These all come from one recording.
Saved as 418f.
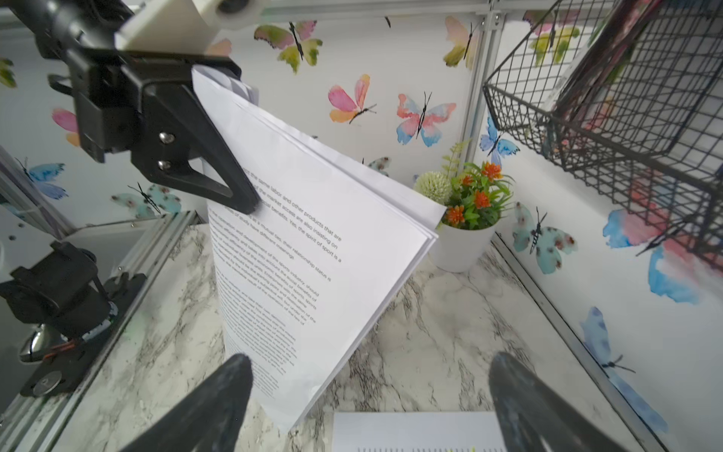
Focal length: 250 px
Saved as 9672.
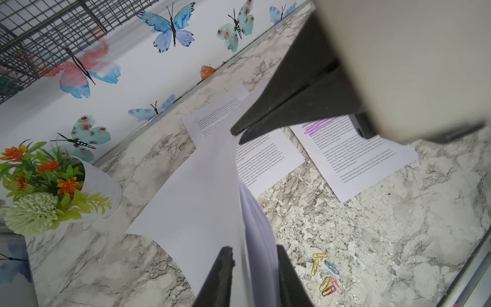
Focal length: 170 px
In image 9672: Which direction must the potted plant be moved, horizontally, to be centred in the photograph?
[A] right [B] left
[A] right
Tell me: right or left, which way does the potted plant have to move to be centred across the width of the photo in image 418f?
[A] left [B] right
[A] left
